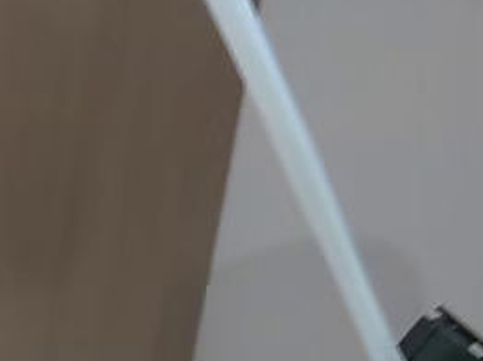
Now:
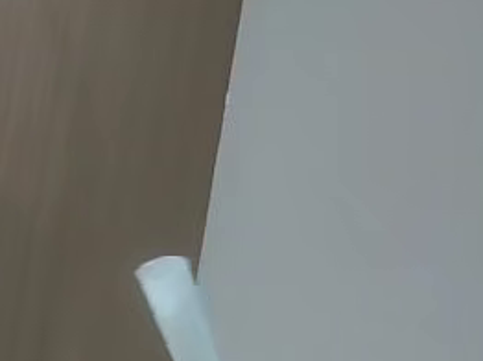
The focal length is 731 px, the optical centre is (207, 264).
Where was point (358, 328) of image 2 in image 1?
[399, 165]
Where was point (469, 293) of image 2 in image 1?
out of view
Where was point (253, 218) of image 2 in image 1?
[296, 51]
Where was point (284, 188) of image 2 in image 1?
[330, 19]
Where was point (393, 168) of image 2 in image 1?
out of view
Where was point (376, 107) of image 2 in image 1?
out of view
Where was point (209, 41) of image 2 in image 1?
out of view
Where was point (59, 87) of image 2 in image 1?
out of view
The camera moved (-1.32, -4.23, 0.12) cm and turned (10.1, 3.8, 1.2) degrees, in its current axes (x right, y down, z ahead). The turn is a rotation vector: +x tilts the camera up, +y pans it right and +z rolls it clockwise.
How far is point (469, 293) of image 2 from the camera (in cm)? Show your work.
Match in image 1: out of view, so can't triangulate
Estimated depth ≈ 77.6 cm
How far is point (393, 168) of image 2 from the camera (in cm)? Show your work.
Match in image 1: out of view, so can't triangulate
Estimated depth ≈ 82.4 cm
